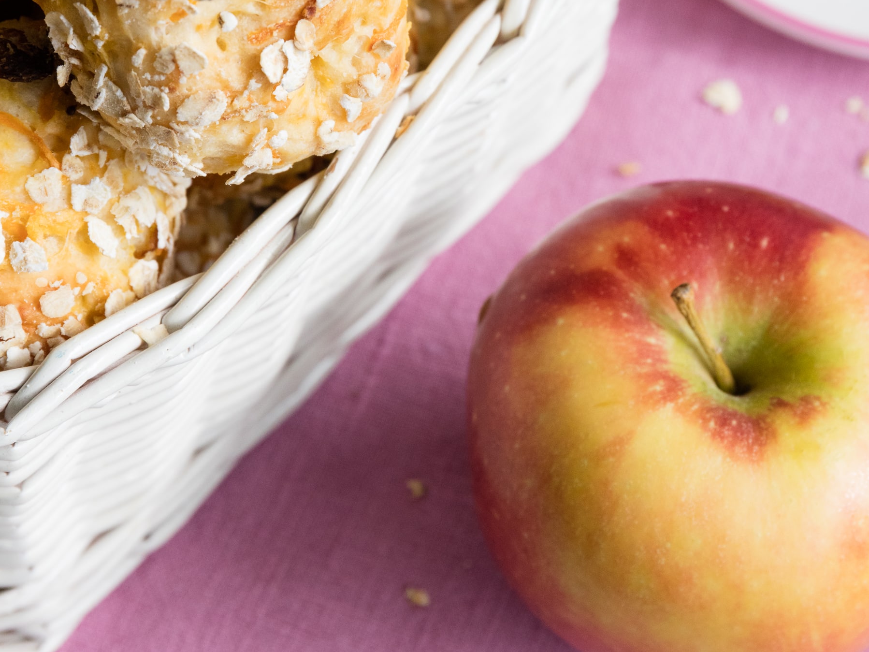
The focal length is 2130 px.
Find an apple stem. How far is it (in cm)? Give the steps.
Location: (703, 337)
Edge pixels: (677, 287), (731, 393)
Span in the image = √((731 − 677)² + (393 − 287)²) = 119 px
Actual span ≈ 2.2 cm
Depth = focal length × actual span / span in the image = 2130 × 2.2 / 119 = 39.4 cm
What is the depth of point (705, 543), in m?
0.373
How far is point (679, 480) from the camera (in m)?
0.374
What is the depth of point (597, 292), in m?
0.396
